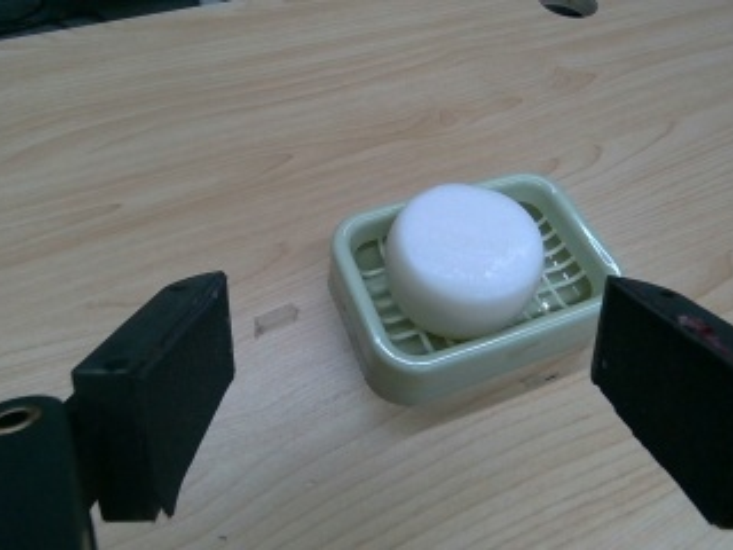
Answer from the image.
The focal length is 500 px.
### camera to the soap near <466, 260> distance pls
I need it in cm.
19.7 cm

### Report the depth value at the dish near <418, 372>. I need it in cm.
19.4 cm

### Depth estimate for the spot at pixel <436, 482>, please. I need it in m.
0.202 m

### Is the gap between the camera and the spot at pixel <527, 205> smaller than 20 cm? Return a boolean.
False

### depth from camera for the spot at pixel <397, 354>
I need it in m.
0.196 m

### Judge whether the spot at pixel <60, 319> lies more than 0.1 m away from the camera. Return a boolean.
True

